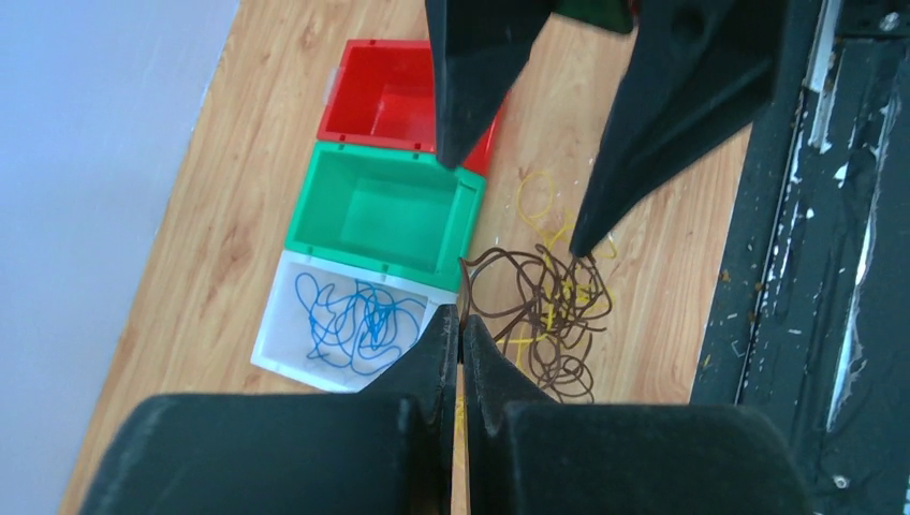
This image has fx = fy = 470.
the green plastic bin near [386, 209], width
Measure in centimeters. A rough figure will do. Leave out the unit.
Answer: 12
Give an estimate of the overall length of the green plastic bin near [386, 209]. Measure in centimeters. A rough figure will do. Leave out the unit.
Answer: 18
Say the depth of the red plastic bin near [380, 109]. Measure in centimeters. A rough figure will do. Leave out the unit.
Answer: 57
What depth does the camera see the green plastic bin near [386, 209] at? Measure in centimeters. A rough figure will do. Leave out the unit.
Answer: 54
